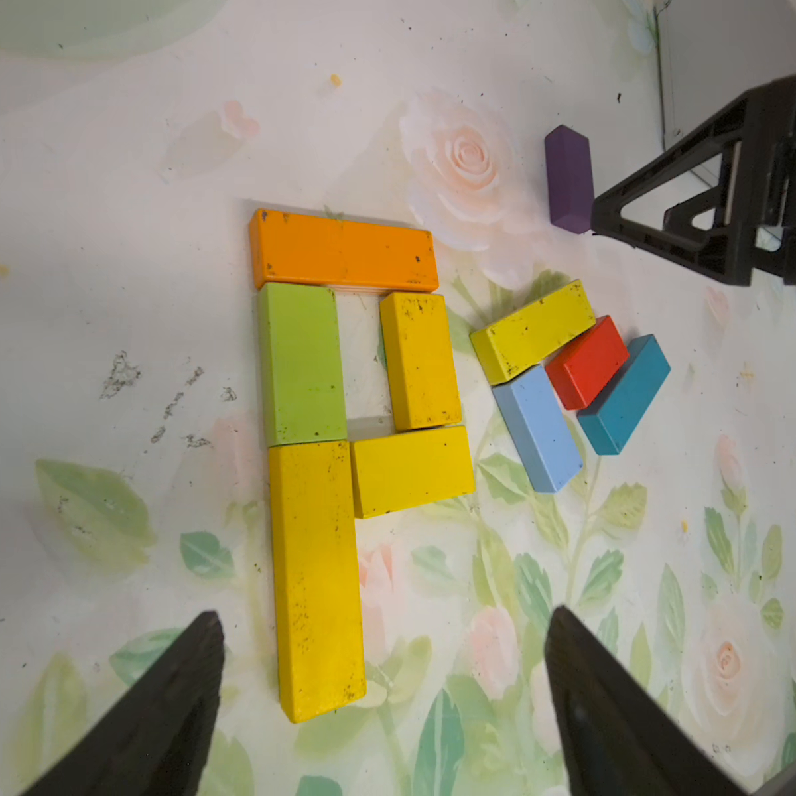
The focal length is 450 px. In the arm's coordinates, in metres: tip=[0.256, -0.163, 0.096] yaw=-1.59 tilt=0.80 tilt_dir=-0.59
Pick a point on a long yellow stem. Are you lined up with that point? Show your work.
Long yellow stem: pixel (316, 580)
Where the gripper would land if it went straight down: (287, 571)
Gap right in the picture ~ 0.011 m
Gap up in the picture ~ -0.004 m
Picture right, in the arm's axes = (cos(yaw), sin(yaw)) = (cos(-1.59), sin(-1.59)) = (-0.019, -1.000)
Picture up, in the arm's axes = (-sin(yaw), cos(yaw)) = (1.000, -0.019)
Move = gap right * picture right + gap up * picture up = 0.011 * (-0.019, -1.000) + (-0.004) * (1.000, -0.019) = (-0.004, -0.011) m
New position = tip + move = (0.256, -0.163) + (-0.004, -0.011) = (0.252, -0.174) m
Length of the move = sqrt((-0.004)**2 + (-0.011)**2) = 0.012 m
Lined up (within 0.02 m)? 0.012 < 0.02, so yes
